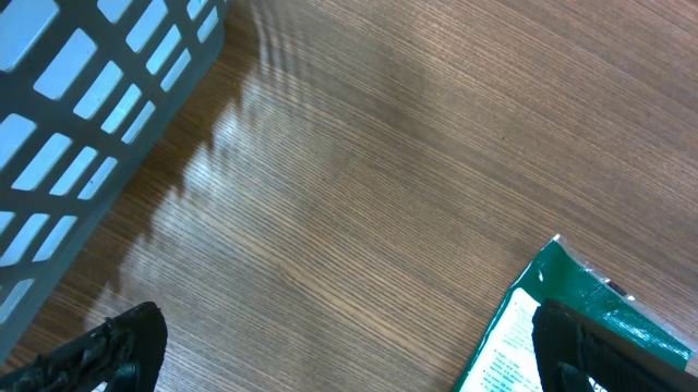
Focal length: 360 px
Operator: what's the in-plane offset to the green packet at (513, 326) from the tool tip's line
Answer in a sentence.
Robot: Aligning the claw with the green packet at (513, 326) in the gripper's own frame takes 4.4in right and 4.4in down.
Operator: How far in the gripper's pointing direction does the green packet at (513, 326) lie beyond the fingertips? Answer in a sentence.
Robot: The green packet at (513, 326) lies ahead of the gripper tips, along the gripper axis, by 4.1in.
